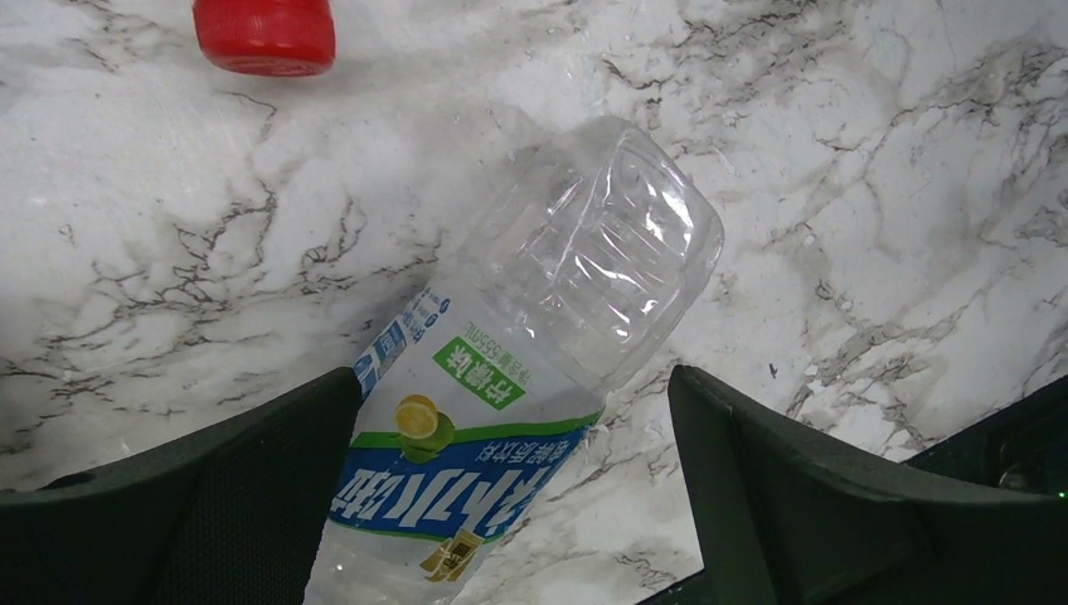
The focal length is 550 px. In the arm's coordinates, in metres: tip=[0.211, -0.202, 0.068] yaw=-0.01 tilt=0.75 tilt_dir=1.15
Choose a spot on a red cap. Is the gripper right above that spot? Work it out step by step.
Red cap: pixel (265, 37)
Where the gripper would land: (512, 377)
Gap right in the picture ≈ -0.055 m
Gap up in the picture ≈ 0.085 m
Picture right, in the arm's axes = (cos(yaw), sin(yaw)) = (cos(-0.01), sin(-0.01)) = (1.000, -0.010)
Picture up, in the arm's axes = (-sin(yaw), cos(yaw)) = (0.010, 1.000)
Move = gap right × picture right + gap up × picture up = -0.055 × (1.000, -0.010) + 0.085 × (0.010, 1.000) = (-0.054, 0.086) m
Goal = tip + move = (0.211, -0.202) + (-0.054, 0.086) = (0.157, -0.116) m
Distance to move = √((-0.054)² + 0.086²) = 0.102 m
Lined up (within 0.02 m)? 0.102 ≥ 0.02, so no
